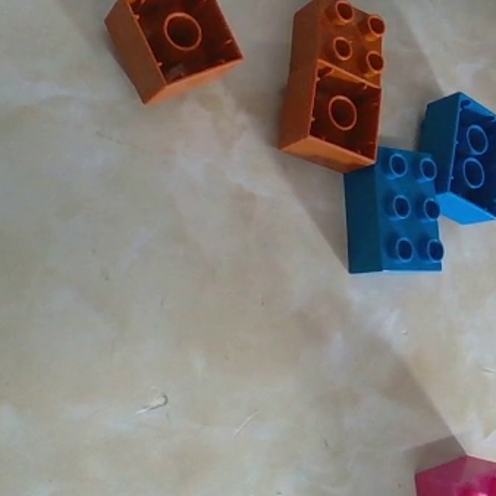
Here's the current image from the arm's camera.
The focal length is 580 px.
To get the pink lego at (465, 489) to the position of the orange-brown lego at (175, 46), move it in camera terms 102mm left, 155mm up and 27mm back.
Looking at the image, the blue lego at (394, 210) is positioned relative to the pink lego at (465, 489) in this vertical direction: up.
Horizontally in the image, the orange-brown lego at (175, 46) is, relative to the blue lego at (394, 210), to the left.
